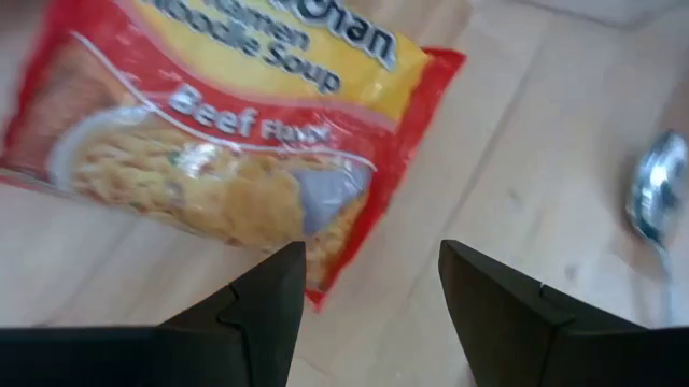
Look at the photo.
If we only count the gripper's forward direction, how far is the ramen packet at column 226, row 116 from the fingertips? Give it in m. -> 0.018 m.
Sideways, where's the ramen packet compared to the fingertips? Give it in m. -> 0.049 m to the left.
